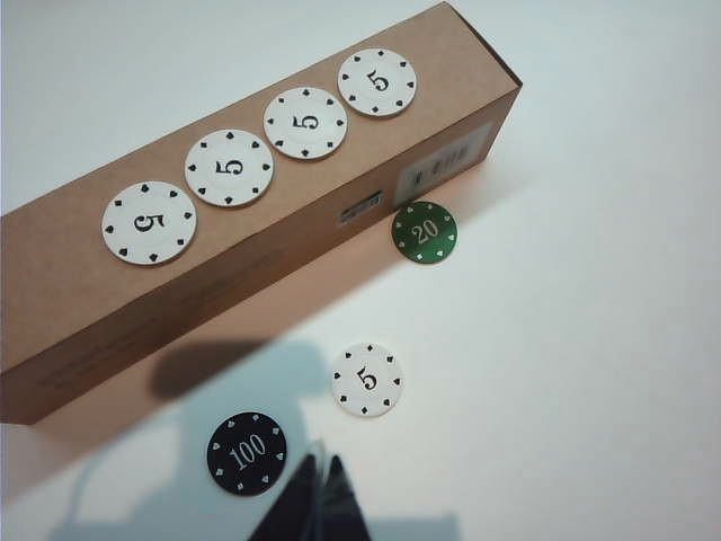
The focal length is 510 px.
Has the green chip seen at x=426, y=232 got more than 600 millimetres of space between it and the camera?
no
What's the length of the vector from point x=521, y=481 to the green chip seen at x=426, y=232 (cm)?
14.3
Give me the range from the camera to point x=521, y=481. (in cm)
26.3
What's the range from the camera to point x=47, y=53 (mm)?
319
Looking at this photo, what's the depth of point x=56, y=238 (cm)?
21.6
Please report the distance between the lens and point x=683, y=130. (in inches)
13.3
